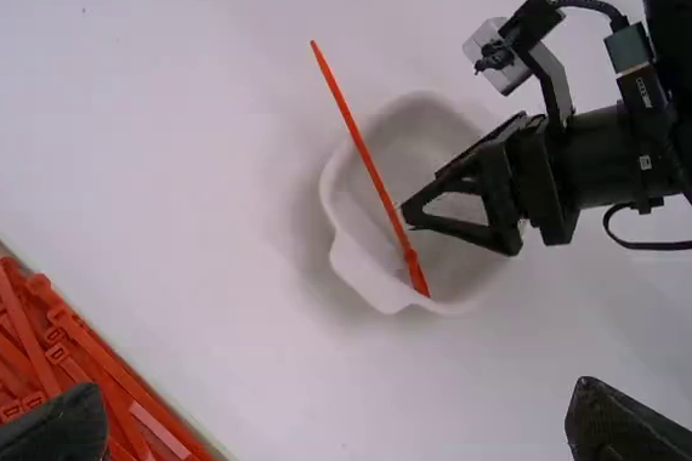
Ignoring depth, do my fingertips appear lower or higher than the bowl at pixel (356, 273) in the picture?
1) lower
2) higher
1
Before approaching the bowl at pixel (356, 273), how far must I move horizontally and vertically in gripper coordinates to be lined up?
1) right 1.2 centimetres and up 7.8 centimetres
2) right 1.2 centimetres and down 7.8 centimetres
2
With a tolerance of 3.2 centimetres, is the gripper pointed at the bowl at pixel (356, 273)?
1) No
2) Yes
1
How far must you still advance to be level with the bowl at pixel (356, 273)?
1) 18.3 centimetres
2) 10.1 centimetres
1
